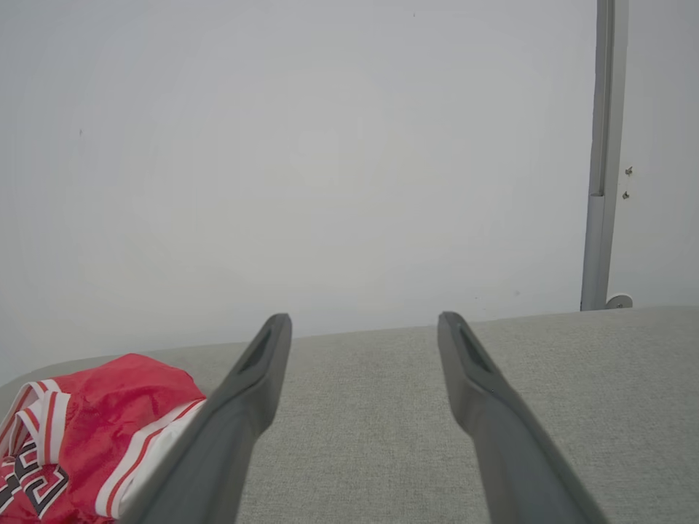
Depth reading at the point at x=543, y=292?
597 mm

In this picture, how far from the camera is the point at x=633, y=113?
535 mm

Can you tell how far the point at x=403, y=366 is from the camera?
385 mm

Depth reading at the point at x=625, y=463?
240 mm

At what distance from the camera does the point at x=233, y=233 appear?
628 mm

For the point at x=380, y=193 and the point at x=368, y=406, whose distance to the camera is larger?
the point at x=380, y=193

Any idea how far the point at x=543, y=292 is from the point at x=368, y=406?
411 mm

